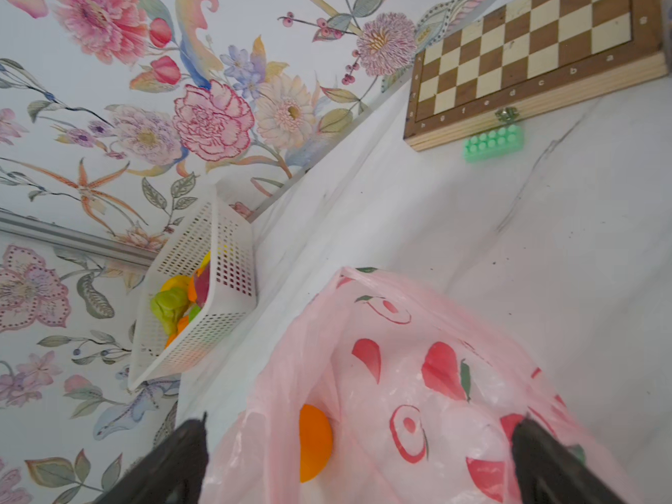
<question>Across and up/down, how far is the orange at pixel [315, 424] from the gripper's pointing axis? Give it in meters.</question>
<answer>left: 0.051m, down: 0.259m</answer>
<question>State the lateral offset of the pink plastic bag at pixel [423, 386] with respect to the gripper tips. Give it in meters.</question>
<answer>right: 0.065m</answer>
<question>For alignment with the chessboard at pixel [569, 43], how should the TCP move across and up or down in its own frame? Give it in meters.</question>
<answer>right: 0.187m, up: 0.105m</answer>
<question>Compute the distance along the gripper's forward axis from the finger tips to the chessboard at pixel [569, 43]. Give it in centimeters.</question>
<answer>approximately 28.8cm</answer>
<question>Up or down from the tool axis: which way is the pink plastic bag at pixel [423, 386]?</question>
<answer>down</answer>
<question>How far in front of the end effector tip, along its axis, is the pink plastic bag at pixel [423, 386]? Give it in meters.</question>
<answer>approximately 0.186m</answer>
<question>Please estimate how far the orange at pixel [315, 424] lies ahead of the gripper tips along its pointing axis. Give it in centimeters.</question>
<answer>approximately 20.6cm</answer>
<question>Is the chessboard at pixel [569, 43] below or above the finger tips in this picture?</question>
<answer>above</answer>
